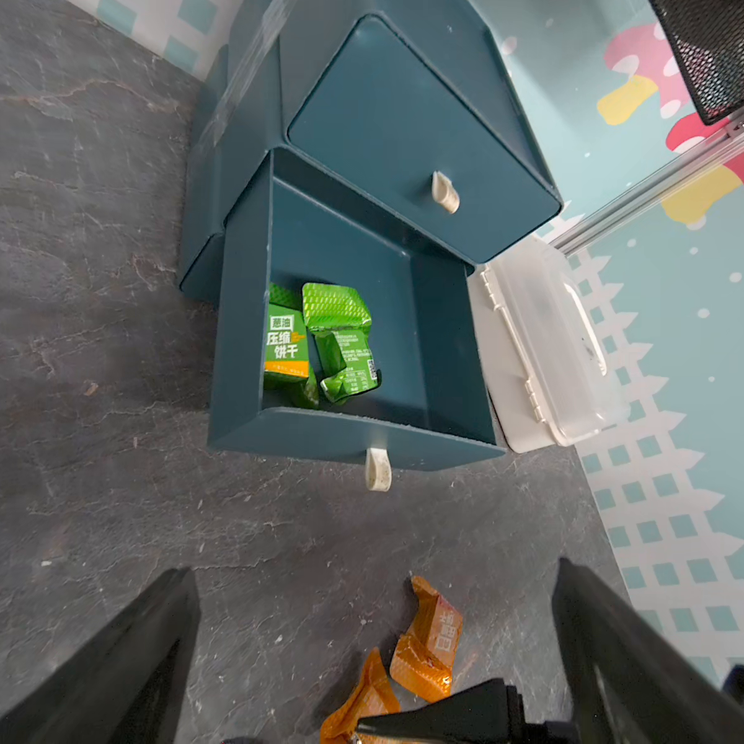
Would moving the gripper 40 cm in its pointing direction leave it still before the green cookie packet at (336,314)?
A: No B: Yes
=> A
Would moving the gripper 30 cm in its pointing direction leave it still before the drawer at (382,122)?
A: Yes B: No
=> B
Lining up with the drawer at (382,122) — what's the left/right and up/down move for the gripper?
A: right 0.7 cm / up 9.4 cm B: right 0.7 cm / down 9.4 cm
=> A
